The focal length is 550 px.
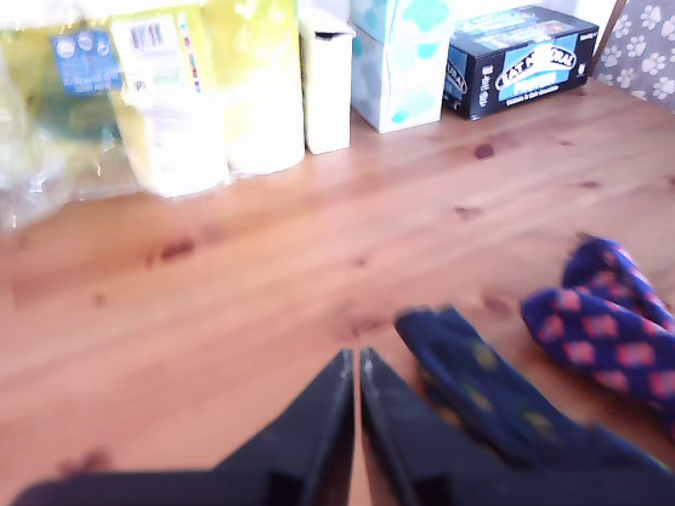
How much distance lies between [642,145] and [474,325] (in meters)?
0.426

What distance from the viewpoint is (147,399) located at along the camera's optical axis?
43.0cm

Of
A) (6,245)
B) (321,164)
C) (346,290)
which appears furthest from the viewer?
(321,164)

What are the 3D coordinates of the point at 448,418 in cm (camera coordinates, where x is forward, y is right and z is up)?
(39.1, 7.9, -11.7)

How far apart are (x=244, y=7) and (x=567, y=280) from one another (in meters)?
0.419

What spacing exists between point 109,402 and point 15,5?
41.6 cm

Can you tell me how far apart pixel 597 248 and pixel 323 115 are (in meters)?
0.363

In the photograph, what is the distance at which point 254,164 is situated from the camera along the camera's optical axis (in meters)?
0.685

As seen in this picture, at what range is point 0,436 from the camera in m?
0.407

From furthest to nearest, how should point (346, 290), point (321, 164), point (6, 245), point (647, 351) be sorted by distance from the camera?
point (321, 164) > point (6, 245) > point (346, 290) > point (647, 351)

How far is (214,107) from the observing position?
60.2cm

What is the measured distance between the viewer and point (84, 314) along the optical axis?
0.502 m

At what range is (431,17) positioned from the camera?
2.232 ft

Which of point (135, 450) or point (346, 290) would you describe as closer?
point (135, 450)

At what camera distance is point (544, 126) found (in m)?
0.771

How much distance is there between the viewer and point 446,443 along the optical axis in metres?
0.087

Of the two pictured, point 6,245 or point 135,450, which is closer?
point 135,450

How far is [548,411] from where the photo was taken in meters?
0.368

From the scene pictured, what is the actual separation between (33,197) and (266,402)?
1.222 ft

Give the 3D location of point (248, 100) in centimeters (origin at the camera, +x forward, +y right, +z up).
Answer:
(63.1, -10.3, 17.6)

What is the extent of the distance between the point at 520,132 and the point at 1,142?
2.060 ft

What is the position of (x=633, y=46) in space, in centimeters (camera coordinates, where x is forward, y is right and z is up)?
(84.3, 45.3, 31.7)

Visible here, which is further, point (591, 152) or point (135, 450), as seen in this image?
point (591, 152)
